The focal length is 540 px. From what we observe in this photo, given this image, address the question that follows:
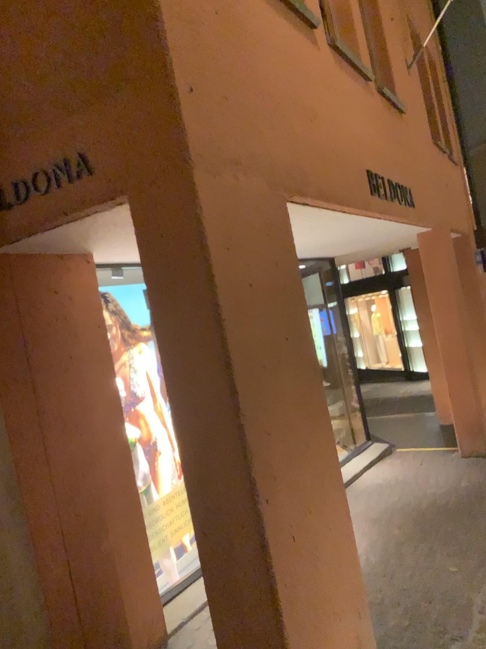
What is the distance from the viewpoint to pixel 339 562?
2244mm

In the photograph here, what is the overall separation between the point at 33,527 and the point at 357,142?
2966 mm

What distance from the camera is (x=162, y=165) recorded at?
1809mm

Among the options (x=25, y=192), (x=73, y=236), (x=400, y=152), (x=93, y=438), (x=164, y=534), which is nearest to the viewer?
(x=25, y=192)

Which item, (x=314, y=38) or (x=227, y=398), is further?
(x=314, y=38)

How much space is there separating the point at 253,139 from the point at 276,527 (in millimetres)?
1502

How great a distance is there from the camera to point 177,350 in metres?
1.87

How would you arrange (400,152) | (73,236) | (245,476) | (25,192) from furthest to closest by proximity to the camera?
(400,152)
(73,236)
(25,192)
(245,476)

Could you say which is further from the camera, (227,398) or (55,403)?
(55,403)

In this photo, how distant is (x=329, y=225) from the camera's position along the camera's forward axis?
4.08 metres

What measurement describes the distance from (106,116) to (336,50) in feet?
7.12

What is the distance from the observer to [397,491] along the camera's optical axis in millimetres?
4891

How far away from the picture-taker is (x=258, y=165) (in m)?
2.24

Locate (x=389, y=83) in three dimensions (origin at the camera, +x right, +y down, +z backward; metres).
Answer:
(1.32, -2.08, -4.85)

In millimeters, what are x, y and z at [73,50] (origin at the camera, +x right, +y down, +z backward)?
(-605, -957, -1951)

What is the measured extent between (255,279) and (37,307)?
1164 millimetres

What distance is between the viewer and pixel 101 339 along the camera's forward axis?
2.95 meters

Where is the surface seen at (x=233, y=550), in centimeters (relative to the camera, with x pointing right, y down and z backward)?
(-3, 78, -183)

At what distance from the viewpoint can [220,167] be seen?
1.96 metres

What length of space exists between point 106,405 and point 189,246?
142 cm

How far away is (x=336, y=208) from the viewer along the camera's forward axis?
10.3ft

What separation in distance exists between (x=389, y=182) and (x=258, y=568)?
10.7ft

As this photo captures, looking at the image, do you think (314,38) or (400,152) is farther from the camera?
(400,152)
